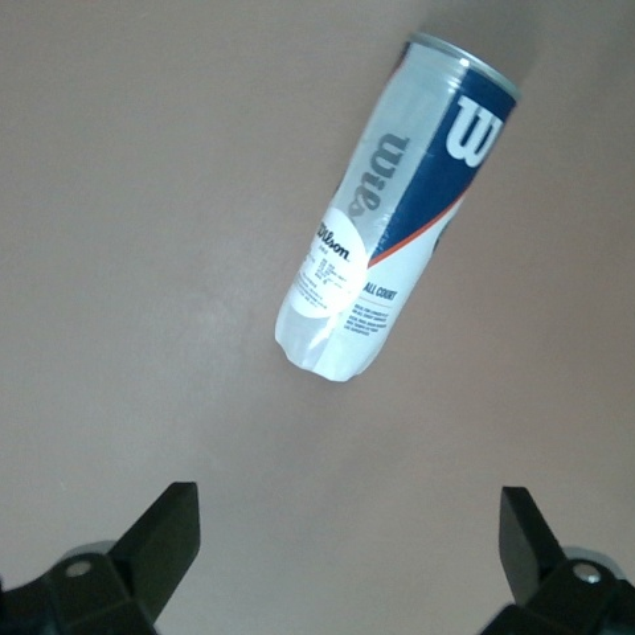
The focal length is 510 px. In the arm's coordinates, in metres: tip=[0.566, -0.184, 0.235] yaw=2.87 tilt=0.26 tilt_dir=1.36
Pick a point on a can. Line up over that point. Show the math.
Can: pixel (445, 106)
Where the gripper would land: (361, 330)
Offset right in the image ≈ 0.050 m
Offset up in the image ≈ 0.129 m
Image right, in the arm's axes = (cos(yaw), sin(yaw)) = (cos(2.87), sin(2.87)) = (-0.963, 0.268)
Image up, in the arm's axes = (-sin(yaw), cos(yaw)) = (-0.268, -0.963)
Move = offset right × image right + offset up × image up = 0.050 × (-0.963, 0.268) + 0.129 × (-0.268, -0.963) = (-0.083, -0.111) m
Target = tip + move = (0.566, -0.184) + (-0.083, -0.111) = (0.483, -0.295) m
Distance to move = √((-0.083)² + (-0.111)²) = 0.139 m
Lined up before moving (within 0.02 m)? 0.139 ≥ 0.02, so no
